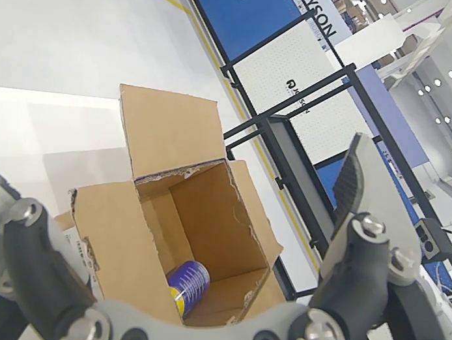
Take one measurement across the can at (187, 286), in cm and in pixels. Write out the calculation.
Actual span ≈ 6.3 cm
Opposite edges: (172, 271), (199, 298)
Span in the image = sqrt((199 - 172)^2 + (298 - 271)^2) = 38 px
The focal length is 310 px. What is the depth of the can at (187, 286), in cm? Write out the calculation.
Distance from the camera = focal length * actual span / span in the image = 310 * 6.3 / 38 = 51.4 cm
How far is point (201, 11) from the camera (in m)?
3.75
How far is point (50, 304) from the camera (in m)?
0.07
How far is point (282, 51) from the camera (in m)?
3.29
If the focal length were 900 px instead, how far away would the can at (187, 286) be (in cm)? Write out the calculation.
Distance from the camera = focal length * actual span / span in the image = 900 * 6.3 / 38 = 149.2 cm
